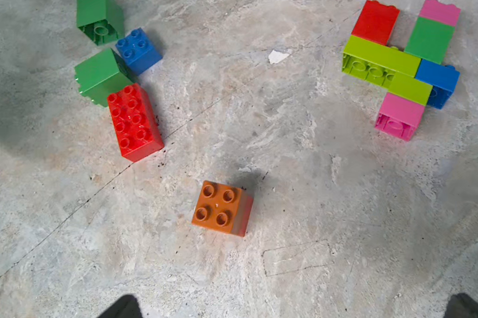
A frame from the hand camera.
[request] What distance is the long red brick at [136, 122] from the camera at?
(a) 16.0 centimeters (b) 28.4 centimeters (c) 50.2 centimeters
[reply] b
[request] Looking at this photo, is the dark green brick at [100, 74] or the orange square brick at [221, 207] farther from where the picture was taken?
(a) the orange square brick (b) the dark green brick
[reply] b
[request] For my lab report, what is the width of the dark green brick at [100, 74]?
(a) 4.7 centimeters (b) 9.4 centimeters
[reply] a
